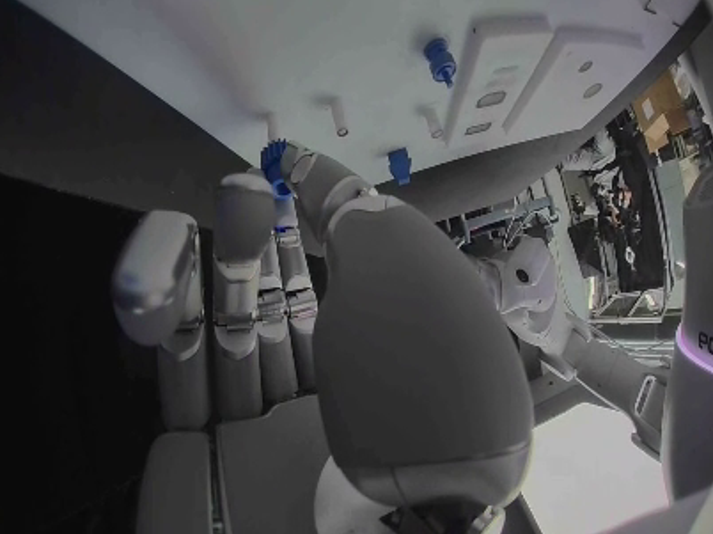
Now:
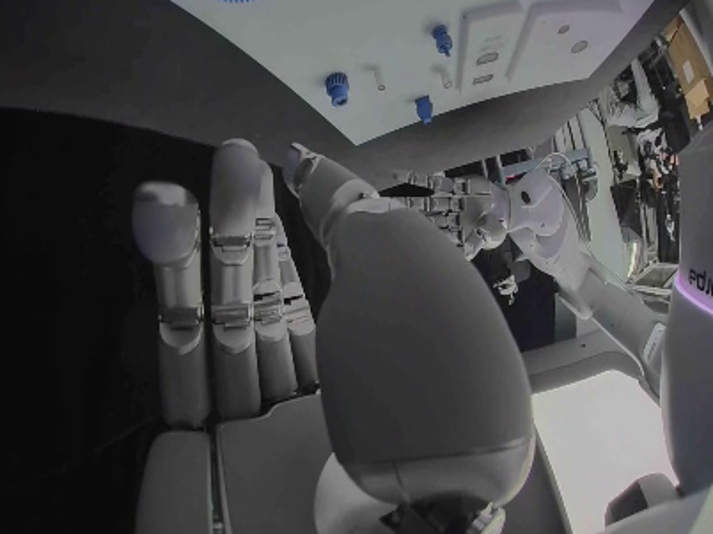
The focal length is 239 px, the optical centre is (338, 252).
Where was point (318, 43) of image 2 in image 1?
[235, 49]
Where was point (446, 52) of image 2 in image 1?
[446, 80]
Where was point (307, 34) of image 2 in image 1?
[214, 30]
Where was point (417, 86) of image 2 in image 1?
[393, 133]
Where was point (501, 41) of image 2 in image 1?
[514, 75]
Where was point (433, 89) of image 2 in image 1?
[414, 139]
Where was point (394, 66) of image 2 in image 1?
[363, 101]
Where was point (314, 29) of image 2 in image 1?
[225, 20]
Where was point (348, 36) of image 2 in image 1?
[288, 39]
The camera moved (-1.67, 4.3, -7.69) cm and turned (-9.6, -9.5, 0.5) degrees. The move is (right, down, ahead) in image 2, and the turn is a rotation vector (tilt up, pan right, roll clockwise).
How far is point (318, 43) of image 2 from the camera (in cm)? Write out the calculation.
Match in image 1: (235, 49)
Lens distortion: too large to triangulate
Estimated depth: about 15.3 cm
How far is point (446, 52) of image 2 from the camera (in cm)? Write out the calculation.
Match in image 1: (446, 80)
Lens distortion: too large to triangulate
Estimated depth: about 15.6 cm
